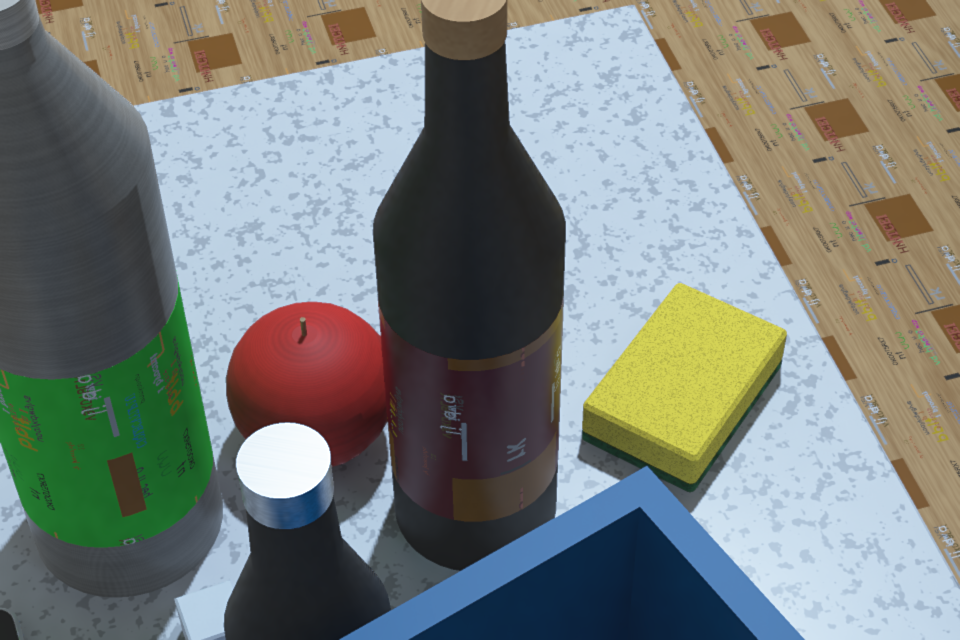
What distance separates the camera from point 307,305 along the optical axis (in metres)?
0.84

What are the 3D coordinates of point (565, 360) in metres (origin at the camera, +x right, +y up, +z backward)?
(0.043, -0.020, -0.909)

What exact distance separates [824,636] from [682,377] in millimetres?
141

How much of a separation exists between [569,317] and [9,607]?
0.31m

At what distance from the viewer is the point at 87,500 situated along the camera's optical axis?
763mm

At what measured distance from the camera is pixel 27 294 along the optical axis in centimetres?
66.6

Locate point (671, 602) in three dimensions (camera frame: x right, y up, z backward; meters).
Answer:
(0.069, -0.102, -0.655)

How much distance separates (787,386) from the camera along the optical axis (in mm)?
896

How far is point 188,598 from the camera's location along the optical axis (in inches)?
31.03

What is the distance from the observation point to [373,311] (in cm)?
93.2

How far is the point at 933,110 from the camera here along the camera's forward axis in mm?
1915

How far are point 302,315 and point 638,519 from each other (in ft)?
0.80

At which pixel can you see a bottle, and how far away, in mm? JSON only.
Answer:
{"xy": [470, 305], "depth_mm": 690}

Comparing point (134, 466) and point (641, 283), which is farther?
point (641, 283)

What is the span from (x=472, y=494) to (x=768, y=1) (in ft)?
4.49

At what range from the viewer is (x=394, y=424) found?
77.8 cm

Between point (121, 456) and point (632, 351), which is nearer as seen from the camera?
point (121, 456)

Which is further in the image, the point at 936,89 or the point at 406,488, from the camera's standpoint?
the point at 936,89
